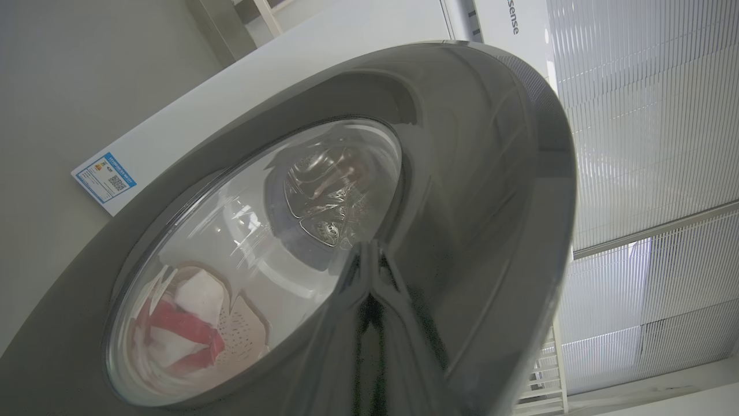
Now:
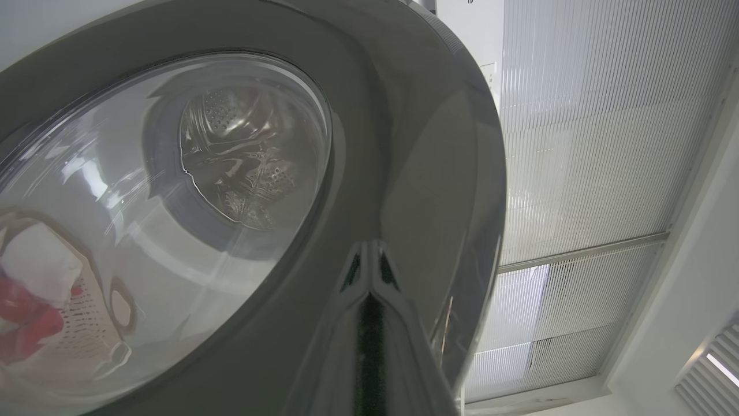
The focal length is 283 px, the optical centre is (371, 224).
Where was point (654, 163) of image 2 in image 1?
out of view
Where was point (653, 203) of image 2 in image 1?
out of view
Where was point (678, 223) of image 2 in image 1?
out of view
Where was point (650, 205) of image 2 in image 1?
out of view
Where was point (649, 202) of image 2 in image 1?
out of view
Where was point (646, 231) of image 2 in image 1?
out of view
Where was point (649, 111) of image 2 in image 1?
out of view
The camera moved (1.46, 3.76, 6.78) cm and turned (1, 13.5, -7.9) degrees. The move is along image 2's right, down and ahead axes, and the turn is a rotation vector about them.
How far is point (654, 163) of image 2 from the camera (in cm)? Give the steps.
In image 1: out of view, so can't triangulate
Estimated depth ~ 161.0 cm
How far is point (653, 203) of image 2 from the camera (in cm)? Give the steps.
In image 1: out of view, so can't triangulate
Estimated depth ~ 174.8 cm
